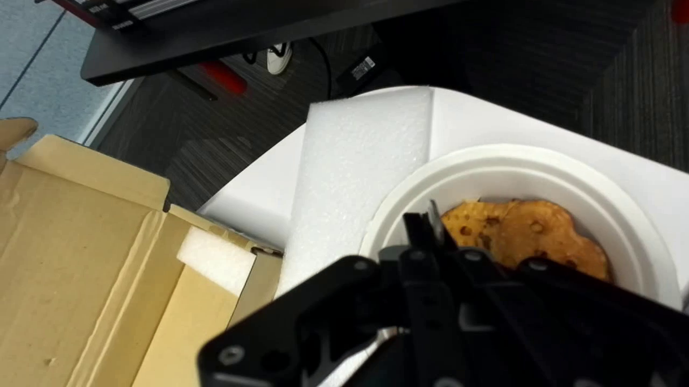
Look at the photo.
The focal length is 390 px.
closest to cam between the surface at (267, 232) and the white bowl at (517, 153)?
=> white bowl at (517, 153)
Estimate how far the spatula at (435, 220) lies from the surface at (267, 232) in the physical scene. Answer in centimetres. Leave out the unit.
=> 23.6
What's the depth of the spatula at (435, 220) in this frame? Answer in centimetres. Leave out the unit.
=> 15.7
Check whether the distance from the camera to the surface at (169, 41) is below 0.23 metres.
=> No
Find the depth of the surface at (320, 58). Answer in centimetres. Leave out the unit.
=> 151.1
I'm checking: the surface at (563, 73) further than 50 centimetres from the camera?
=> Yes
